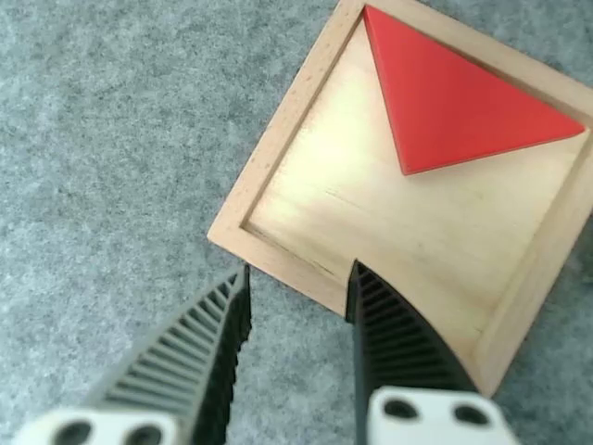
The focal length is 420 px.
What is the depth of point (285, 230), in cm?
17.0
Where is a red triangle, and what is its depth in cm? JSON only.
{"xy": [454, 113], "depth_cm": 16.2}
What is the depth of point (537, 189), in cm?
16.5
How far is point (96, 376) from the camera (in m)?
0.17
